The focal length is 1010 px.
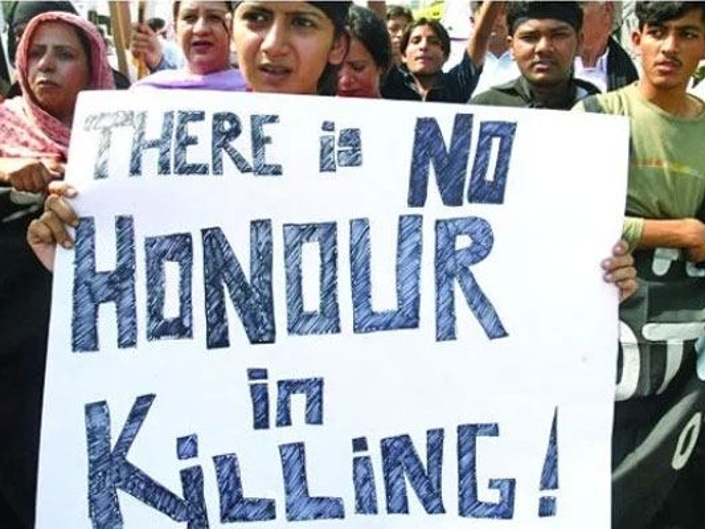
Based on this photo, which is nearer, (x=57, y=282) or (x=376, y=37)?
(x=57, y=282)

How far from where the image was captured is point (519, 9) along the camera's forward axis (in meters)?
3.00

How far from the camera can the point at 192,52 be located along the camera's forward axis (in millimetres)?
3005

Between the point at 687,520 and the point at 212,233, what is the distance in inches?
51.4

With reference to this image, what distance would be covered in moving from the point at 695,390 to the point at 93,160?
1370 mm

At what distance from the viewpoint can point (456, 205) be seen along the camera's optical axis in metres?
1.96

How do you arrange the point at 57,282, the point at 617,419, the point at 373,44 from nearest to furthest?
the point at 57,282 < the point at 617,419 < the point at 373,44

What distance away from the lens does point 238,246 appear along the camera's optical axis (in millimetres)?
1940

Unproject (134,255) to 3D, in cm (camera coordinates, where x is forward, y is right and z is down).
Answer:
(192, -41, -2)

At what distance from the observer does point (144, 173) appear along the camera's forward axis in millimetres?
1918

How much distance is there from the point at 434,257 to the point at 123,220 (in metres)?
0.60

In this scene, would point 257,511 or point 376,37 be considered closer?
point 257,511

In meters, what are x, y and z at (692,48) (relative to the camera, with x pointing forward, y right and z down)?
(2.43, 0.82, -0.52)

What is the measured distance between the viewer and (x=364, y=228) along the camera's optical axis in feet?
6.39

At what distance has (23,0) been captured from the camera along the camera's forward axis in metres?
3.31

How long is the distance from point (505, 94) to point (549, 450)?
1306 millimetres

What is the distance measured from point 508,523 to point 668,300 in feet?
2.09

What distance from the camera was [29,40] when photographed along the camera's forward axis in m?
2.50

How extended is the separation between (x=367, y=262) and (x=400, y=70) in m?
2.20

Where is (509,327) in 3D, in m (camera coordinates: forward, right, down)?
(1.94, 0.30, 0.12)

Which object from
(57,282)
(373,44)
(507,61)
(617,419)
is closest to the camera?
(57,282)

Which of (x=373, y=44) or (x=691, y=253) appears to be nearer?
(x=691, y=253)

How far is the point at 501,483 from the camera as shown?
1954 millimetres
